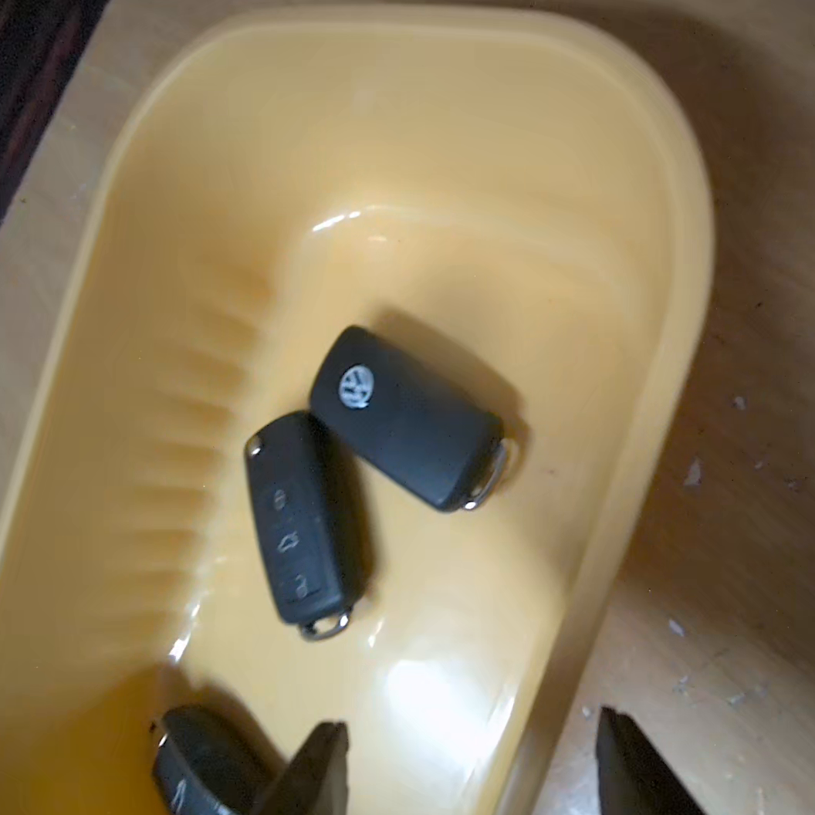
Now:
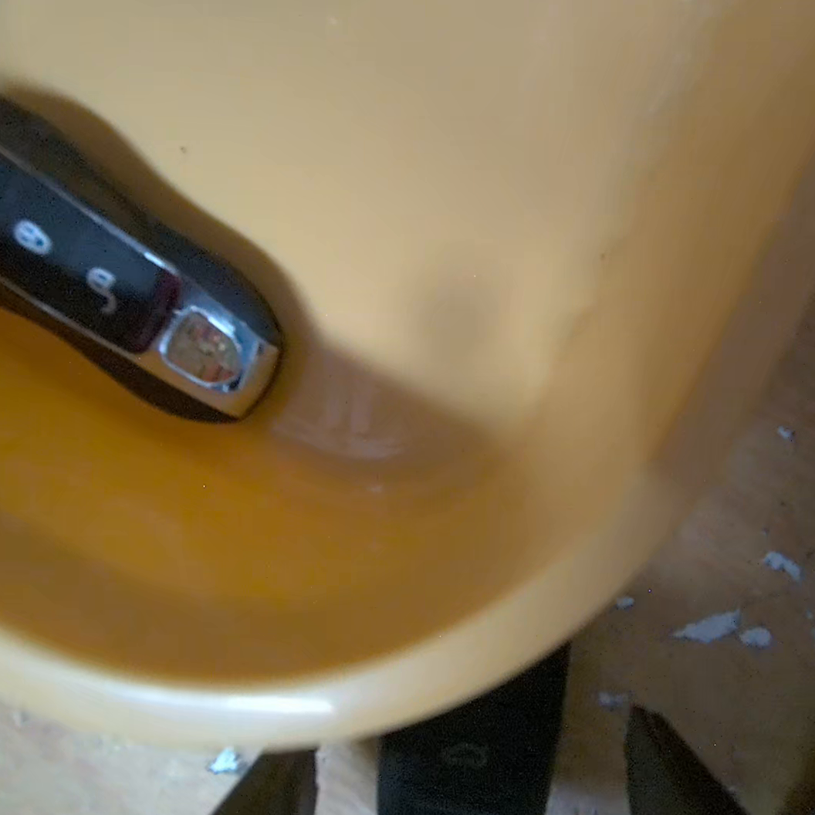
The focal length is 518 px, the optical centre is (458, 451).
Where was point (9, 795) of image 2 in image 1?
out of view
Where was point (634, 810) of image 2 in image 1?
on the gripper
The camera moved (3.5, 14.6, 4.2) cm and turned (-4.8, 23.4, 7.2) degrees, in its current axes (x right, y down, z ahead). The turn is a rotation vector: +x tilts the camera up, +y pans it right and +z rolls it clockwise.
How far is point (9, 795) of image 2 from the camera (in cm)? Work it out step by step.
In image 1: out of view, so can't triangulate
Depth ≈ 11.2 cm
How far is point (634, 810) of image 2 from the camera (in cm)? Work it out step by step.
In image 1: it moves with the camera, so can't triangulate
Depth ≈ 7.3 cm
